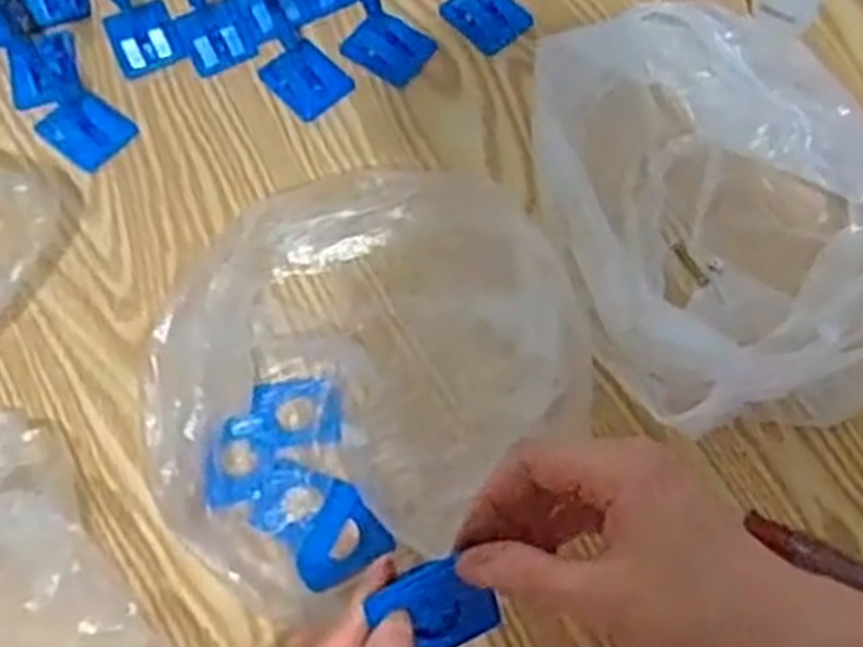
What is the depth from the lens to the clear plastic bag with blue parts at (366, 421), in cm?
45.3
